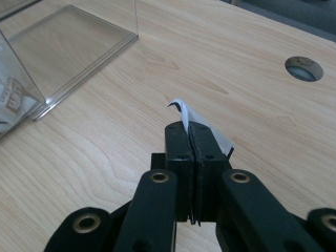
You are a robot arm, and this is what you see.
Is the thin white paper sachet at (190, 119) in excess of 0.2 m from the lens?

no

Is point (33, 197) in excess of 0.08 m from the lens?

yes

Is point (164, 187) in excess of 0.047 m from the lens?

yes

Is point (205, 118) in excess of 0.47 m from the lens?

no

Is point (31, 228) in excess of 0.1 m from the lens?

yes

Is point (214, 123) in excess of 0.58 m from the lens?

no

